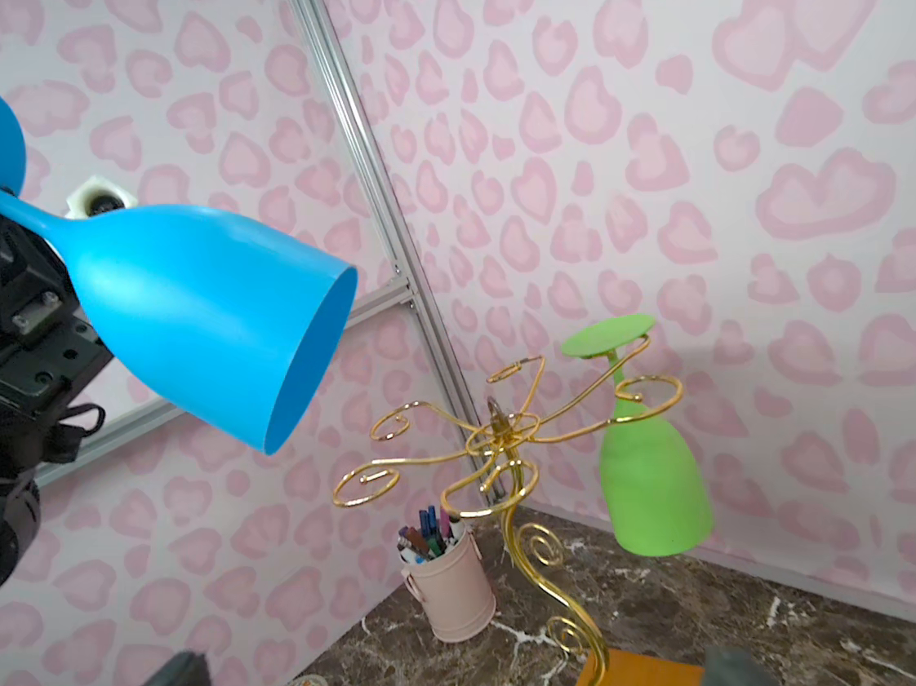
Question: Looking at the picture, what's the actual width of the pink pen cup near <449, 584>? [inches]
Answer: 3.4

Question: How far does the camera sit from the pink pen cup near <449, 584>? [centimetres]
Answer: 67.9

